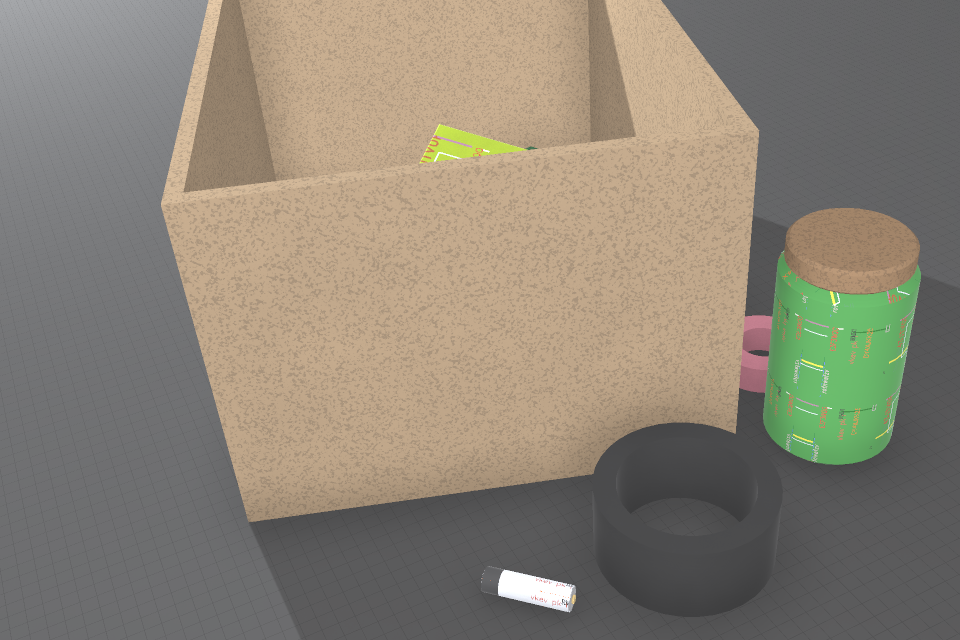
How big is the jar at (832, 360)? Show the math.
Real size ≈ 15.2 cm
Edges: (814, 461), (860, 209)
Size in pixels = √((860 - 814)² + (461 - 209)²) = 256 px
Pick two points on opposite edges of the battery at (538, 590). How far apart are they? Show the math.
Real size ≈ 5.2 cm
Edges: (482, 578), (575, 599)
Size in pixels = √((575 - 482)² + (599 - 578)²) = 95 px
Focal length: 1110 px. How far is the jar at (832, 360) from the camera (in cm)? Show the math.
Depth = focal length × real size / size in pixels = 1110 × 15.2 / 256 = 65.9 cm
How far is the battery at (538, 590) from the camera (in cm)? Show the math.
Depth = focal length × real size / size in pixels = 1110 × 5.2 / 95 = 60.8 cm
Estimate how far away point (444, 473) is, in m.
0.67
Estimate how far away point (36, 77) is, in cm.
128.2
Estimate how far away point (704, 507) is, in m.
0.65
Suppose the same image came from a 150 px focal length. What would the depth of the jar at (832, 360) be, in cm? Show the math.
Depth = focal length × real size / size in pixels = 150 × 15.2 / 256 = 8.9 cm
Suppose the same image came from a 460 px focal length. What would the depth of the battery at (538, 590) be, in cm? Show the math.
Depth = focal length × real size / size in pixels = 460 × 5.2 / 95 = 25.2 cm
